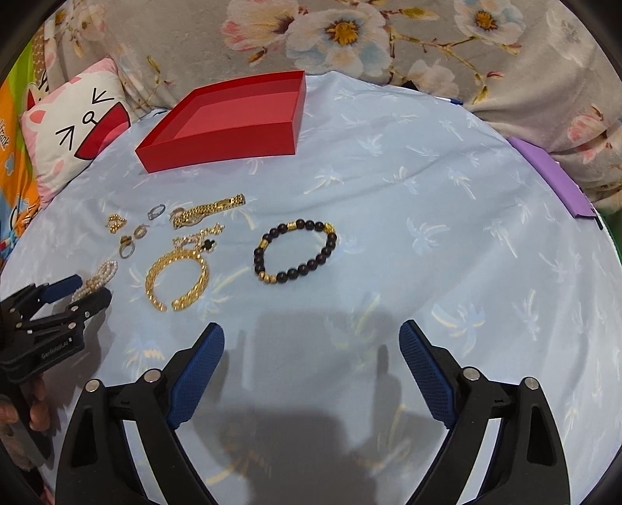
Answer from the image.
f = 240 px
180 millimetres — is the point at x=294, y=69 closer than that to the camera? Nope.
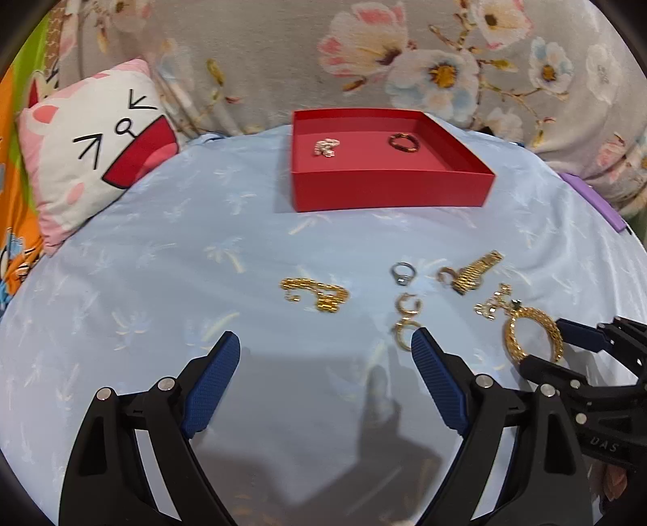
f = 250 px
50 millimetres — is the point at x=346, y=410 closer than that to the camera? Nope.
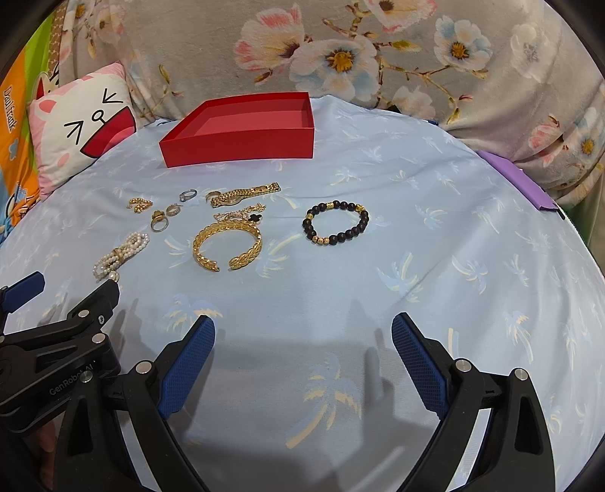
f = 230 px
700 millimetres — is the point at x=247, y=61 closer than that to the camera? Yep.
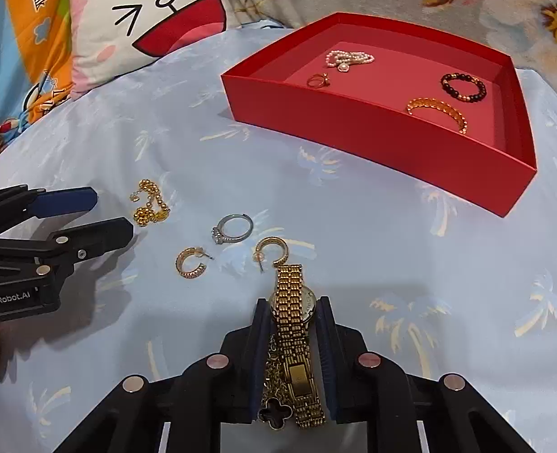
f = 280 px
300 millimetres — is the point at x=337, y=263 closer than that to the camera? Yep.
